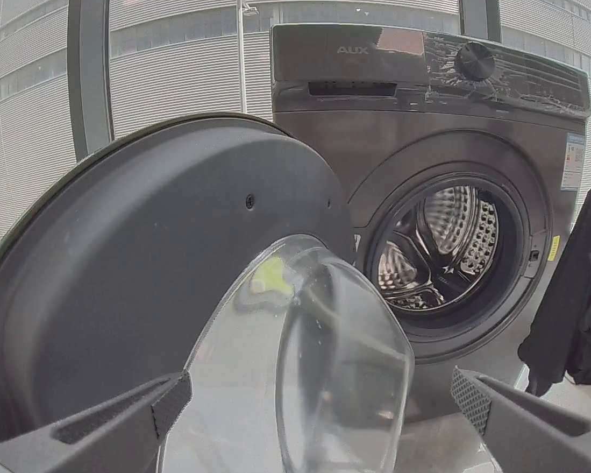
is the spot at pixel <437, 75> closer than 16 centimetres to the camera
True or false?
false
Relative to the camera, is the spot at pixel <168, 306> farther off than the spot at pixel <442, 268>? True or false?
false
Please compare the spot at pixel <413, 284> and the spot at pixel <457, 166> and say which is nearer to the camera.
the spot at pixel <457, 166>
